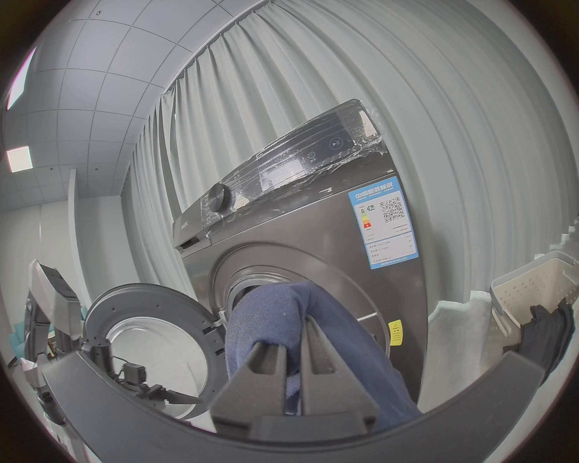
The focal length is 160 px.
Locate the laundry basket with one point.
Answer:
[531, 284]

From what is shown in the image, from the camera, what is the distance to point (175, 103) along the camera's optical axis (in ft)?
3.935

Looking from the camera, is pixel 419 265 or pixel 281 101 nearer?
pixel 419 265

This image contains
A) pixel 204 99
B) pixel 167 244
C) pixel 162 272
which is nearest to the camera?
pixel 204 99

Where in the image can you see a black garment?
[545,329]

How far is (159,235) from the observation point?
4.876 feet

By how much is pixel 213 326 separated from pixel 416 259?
492mm

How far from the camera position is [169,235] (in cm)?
129.9

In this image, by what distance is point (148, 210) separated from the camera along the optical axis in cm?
156.9

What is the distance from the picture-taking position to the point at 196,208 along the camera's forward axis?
357 mm

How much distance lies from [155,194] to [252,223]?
179.3cm

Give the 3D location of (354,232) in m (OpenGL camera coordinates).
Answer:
(0.087, -0.002, -0.204)

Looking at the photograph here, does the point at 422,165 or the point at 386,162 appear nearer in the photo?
the point at 386,162

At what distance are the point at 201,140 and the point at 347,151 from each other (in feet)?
4.466

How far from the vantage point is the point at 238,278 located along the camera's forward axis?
33.7 cm

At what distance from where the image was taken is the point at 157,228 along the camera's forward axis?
148.8cm

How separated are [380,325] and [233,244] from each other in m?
0.309

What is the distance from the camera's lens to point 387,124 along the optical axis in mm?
581

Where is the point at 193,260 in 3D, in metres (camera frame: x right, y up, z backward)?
(-0.280, -0.087, -0.406)
